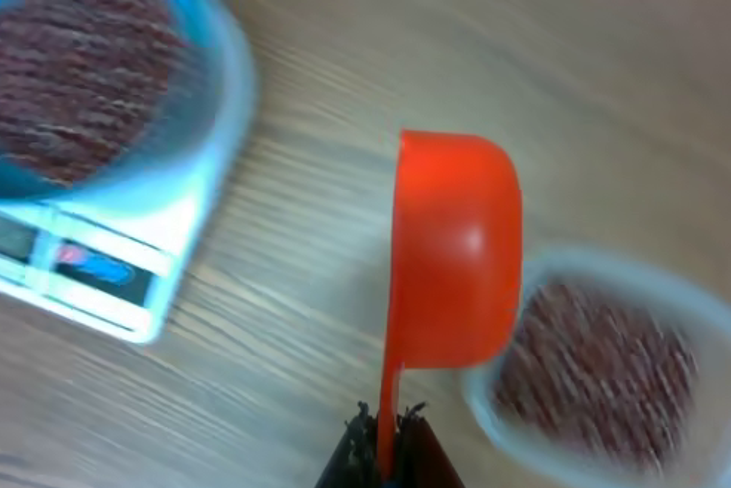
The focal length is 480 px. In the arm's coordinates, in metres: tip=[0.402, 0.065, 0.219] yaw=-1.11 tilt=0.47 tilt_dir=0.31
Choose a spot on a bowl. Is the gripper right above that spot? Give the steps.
Bowl: pixel (699, 487)
Where the gripper would land: (377, 328)
Gap right in the picture: about 0.189 m
Gap up in the picture: about -0.090 m
Picture right, in the arm's axes = (cos(yaw), sin(yaw)) = (cos(-1.11), sin(-1.11)) = (0.445, -0.896)
Picture up, in the arm's axes = (-sin(yaw), cos(yaw)) = (0.896, 0.445)
Move = gap right * picture right + gap up * picture up = 0.189 * (0.445, -0.896) + (-0.090) * (0.896, 0.445) = (0.003, -0.209) m
Goal = tip + move = (0.402, 0.065) + (0.003, -0.209) = (0.405, -0.144) m
Distance to move = sqrt(0.003^2 + (-0.209)^2) = 0.209 m
Lined up (within 0.02 m)? 0.209 >= 0.02, so no
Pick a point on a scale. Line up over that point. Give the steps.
Scale: pixel (83, 254)
Where the gripper would land: (377, 328)
Gap right in the picture: about -0.181 m
Gap up in the picture: about 0.046 m
Picture right, in the arm's axes = (cos(yaw), sin(yaw)) = (cos(-1.11), sin(-1.11)) = (0.445, -0.896)
Picture up, in the arm's axes = (-sin(yaw), cos(yaw)) = (0.896, 0.445)
Move = gap right * picture right + gap up * picture up = -0.181 * (0.445, -0.896) + 0.046 * (0.896, 0.445) = (-0.039, 0.183) m
Goal = tip + move = (0.402, 0.065) + (-0.039, 0.183) = (0.363, 0.248) m
Distance to move = sqrt((-0.039)^2 + 0.183^2) = 0.187 m
Lined up to begin with (within 0.02 m)? 0.187 >= 0.02, so no
